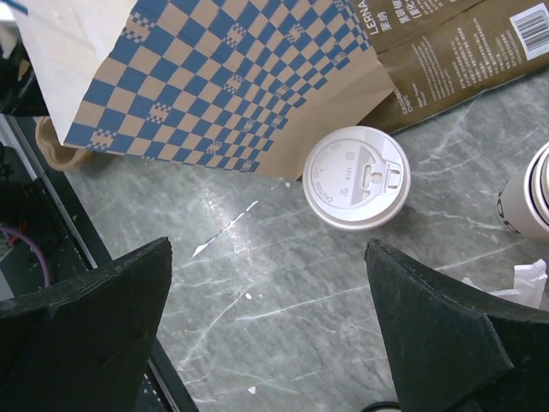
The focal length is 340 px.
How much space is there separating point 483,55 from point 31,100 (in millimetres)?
489

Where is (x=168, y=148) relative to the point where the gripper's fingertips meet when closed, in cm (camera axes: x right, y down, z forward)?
(-7.1, -5.6, 7.9)

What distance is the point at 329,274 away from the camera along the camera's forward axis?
386 mm

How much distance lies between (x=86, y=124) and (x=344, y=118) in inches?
9.87

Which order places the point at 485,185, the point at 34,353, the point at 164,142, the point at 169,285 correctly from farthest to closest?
the point at 485,185, the point at 164,142, the point at 169,285, the point at 34,353

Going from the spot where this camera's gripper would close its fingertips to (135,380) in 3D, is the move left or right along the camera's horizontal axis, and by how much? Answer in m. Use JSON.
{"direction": "left", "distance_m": 0.043}

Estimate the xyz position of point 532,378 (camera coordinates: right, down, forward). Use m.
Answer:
(0.042, 0.029, 0.055)

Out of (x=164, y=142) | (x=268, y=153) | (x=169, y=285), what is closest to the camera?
(x=169, y=285)

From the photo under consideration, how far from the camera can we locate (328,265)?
1.269ft

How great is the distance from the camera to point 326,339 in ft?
1.235

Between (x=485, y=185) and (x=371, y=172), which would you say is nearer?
(x=371, y=172)

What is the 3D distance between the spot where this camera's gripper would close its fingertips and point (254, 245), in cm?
26.8

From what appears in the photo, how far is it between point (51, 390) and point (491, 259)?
1.250ft

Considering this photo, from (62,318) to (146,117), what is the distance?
0.477 feet

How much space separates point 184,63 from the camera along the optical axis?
0.185 metres

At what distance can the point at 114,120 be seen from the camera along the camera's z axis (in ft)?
0.599

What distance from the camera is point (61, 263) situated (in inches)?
19.13

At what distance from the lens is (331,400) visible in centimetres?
36.6

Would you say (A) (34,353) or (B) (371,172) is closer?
(A) (34,353)

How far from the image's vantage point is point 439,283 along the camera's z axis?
3.66 inches

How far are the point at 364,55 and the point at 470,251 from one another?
22.7cm

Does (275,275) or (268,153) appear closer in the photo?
(268,153)

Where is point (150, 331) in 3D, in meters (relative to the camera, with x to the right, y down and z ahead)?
(-0.048, 0.047, 0.124)

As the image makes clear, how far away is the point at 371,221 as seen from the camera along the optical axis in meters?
0.270

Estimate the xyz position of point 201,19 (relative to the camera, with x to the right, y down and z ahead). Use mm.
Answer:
(-40, -93, 169)

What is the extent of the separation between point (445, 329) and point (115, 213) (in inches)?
19.00

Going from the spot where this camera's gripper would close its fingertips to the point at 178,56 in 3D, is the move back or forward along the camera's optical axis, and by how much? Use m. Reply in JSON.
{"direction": "forward", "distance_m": 0.029}
